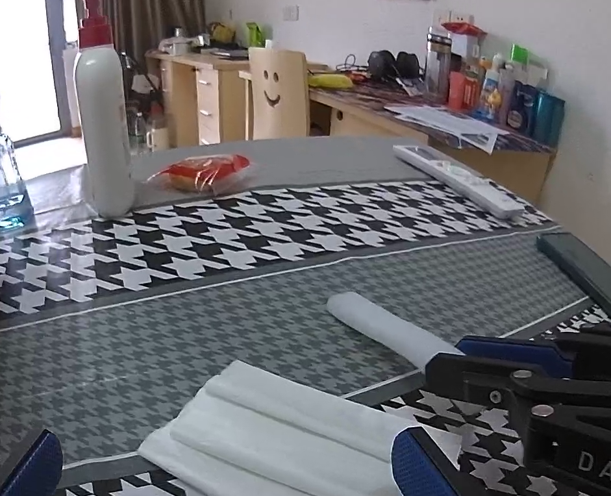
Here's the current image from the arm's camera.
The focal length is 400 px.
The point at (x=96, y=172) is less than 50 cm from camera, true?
Yes
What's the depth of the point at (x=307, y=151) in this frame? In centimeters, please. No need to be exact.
50 cm
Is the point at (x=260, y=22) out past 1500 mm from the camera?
Yes
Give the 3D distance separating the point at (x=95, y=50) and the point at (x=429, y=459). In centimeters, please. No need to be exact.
33 cm
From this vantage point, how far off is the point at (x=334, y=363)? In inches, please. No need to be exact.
8 in
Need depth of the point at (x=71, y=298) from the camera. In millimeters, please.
219 mm
